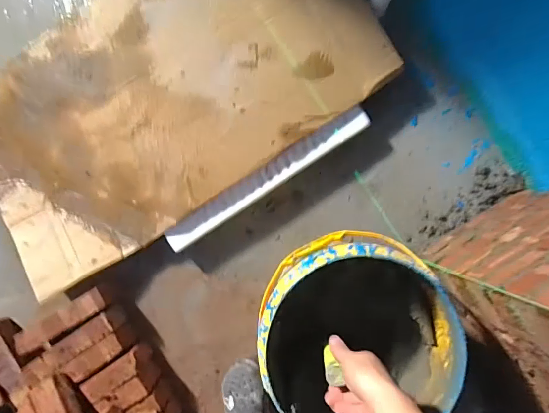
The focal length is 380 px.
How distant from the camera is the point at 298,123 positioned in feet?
2.743

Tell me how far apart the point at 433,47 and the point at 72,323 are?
99.5 centimetres

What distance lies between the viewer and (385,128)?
0.913 meters

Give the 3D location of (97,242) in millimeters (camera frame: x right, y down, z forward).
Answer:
(-410, 84, 881)

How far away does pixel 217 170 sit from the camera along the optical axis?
2.762ft

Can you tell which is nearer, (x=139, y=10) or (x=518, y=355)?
(x=518, y=355)

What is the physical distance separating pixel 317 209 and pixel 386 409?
551 mm

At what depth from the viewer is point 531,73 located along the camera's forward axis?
711mm

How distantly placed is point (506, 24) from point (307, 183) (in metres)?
0.505

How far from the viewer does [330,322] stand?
73.4cm

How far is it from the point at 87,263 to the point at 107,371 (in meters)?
0.240

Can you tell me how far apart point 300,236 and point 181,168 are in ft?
1.052

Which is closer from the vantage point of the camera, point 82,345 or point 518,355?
point 518,355

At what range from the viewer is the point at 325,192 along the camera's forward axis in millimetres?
924

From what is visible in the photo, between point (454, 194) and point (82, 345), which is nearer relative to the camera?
point (82, 345)

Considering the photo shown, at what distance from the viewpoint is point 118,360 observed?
2.678ft

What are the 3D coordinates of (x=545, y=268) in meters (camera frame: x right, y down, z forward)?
(0.382, 0.088, 0.535)

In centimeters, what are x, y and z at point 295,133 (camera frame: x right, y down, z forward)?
(4.5, -16.1, 83.8)

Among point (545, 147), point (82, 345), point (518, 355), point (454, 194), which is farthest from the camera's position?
point (454, 194)

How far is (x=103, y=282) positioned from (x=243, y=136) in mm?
460

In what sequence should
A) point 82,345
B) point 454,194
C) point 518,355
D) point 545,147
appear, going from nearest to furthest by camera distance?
point 518,355 → point 545,147 → point 82,345 → point 454,194

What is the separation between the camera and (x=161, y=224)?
847 mm

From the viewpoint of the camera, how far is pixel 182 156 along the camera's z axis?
0.837m
